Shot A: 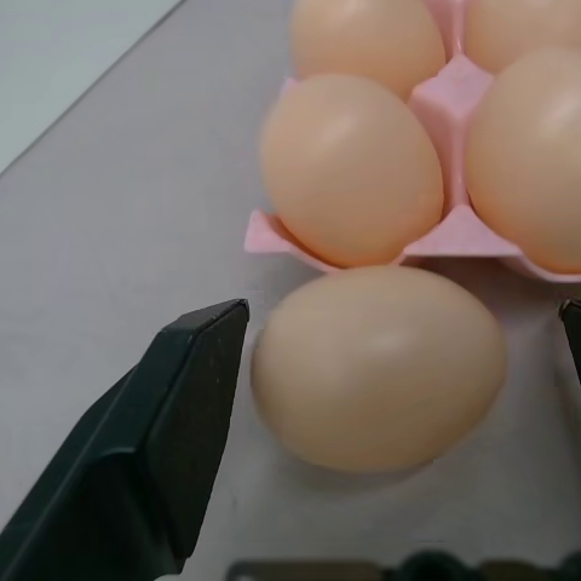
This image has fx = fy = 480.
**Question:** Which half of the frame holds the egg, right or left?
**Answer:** right

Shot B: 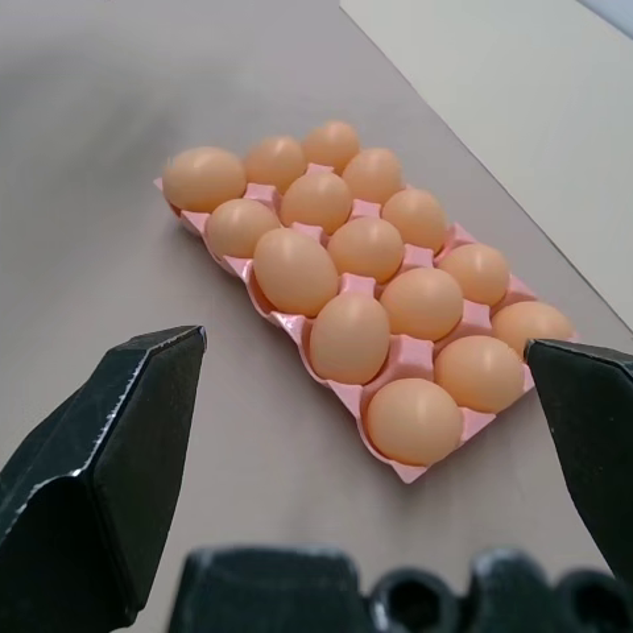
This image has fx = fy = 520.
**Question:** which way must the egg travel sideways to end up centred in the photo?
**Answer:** left

